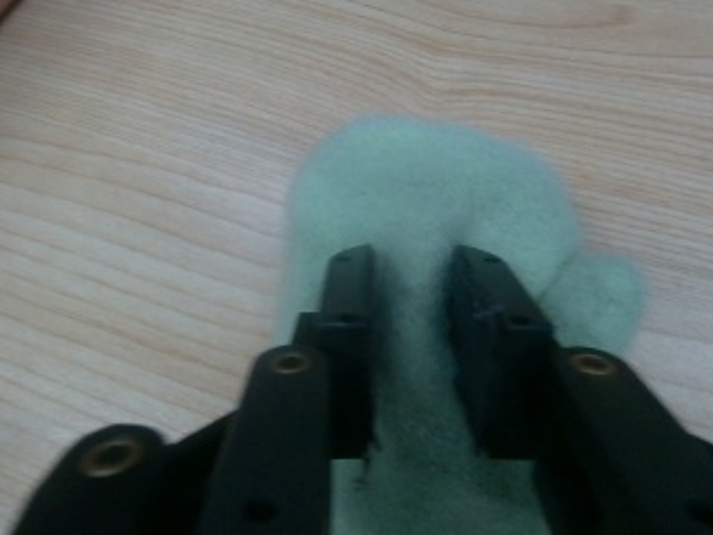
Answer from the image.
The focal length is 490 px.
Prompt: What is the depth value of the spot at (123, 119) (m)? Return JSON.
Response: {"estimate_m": 0.156}

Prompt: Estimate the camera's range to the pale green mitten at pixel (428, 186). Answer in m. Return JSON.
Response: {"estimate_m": 0.093}

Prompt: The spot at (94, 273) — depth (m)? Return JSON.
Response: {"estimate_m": 0.135}

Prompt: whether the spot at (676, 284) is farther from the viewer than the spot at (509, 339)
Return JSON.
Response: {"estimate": true}

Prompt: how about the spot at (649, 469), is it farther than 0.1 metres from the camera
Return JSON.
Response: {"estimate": false}

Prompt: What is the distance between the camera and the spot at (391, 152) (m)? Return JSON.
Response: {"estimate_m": 0.099}

